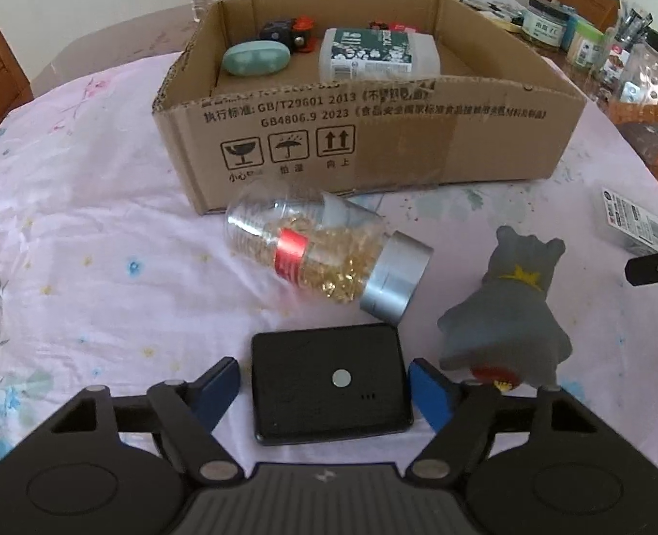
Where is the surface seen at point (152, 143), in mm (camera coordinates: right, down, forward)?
(-137, -98, 246)

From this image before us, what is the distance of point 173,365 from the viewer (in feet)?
0.512

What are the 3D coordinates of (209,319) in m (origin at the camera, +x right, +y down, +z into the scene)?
(-0.059, 0.025, 0.170)

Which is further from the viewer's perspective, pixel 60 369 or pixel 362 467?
pixel 60 369

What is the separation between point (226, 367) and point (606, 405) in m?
0.195

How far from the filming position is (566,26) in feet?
1.252

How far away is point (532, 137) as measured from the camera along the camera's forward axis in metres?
0.186

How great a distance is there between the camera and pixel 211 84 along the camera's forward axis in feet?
0.845

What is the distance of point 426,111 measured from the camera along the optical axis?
16.6 cm

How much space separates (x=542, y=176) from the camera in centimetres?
21.9

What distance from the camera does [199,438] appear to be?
6.8 cm

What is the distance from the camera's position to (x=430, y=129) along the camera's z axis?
0.580ft

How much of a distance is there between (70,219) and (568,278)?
0.329 meters

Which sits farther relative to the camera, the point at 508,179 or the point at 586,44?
the point at 586,44

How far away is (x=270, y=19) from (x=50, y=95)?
295 mm

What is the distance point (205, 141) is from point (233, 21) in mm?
241

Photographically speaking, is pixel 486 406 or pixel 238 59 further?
pixel 238 59
